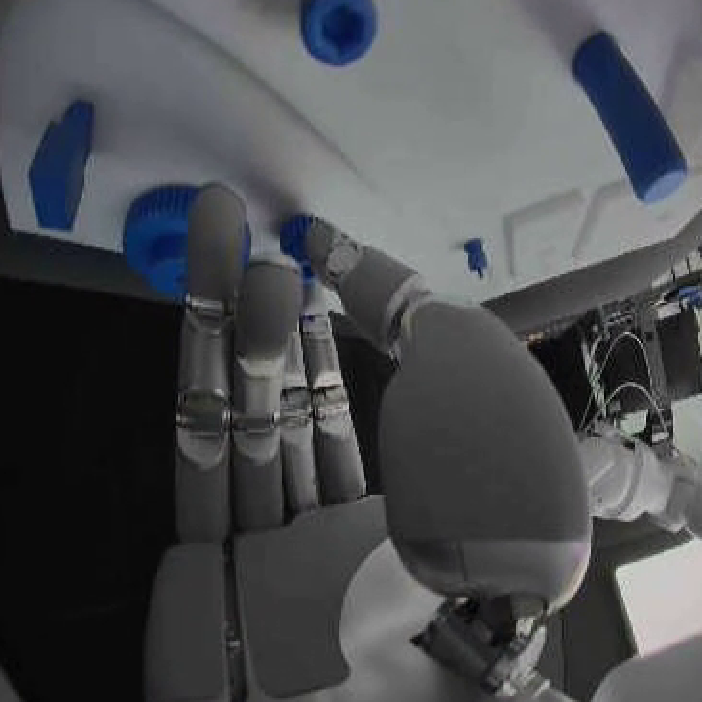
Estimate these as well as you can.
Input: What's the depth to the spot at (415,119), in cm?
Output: Somewhere near 7.0 cm.
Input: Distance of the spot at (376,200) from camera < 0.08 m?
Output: No
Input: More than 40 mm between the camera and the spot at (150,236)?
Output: Yes
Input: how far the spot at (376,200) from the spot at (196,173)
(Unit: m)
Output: That's roughly 0.078 m.
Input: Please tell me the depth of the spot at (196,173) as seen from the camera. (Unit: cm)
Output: I'd say 7.9 cm.
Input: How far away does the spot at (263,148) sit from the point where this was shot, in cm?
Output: Estimated at 7.8 cm.
